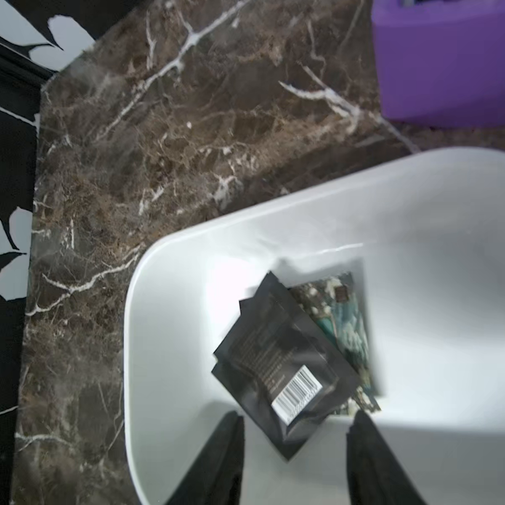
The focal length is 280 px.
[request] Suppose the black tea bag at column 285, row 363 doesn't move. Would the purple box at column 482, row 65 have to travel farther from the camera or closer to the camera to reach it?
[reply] Farther.
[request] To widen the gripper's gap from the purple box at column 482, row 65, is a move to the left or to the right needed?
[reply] Left.
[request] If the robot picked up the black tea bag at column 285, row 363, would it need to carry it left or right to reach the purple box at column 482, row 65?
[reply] Right.
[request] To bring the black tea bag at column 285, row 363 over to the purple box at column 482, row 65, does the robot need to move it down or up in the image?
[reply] Up.
